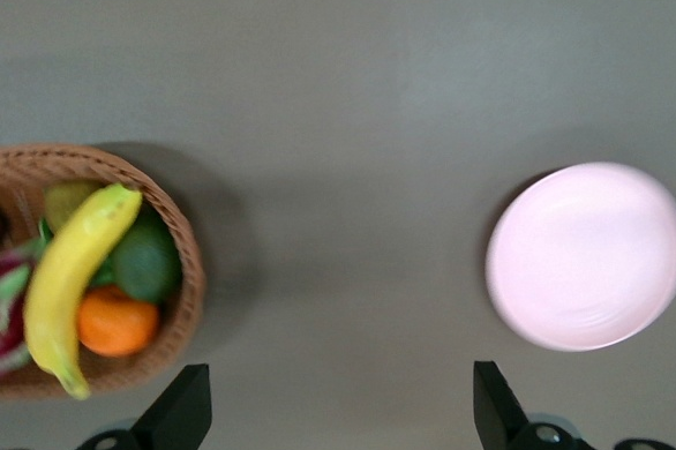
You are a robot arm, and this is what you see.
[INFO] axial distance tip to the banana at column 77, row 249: 226 mm
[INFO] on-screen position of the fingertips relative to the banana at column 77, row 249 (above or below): Below
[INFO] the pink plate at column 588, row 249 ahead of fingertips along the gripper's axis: 304 mm
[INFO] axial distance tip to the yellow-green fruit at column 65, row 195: 260 mm
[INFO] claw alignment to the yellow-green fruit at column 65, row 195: Left by 274 mm, up by 42 mm
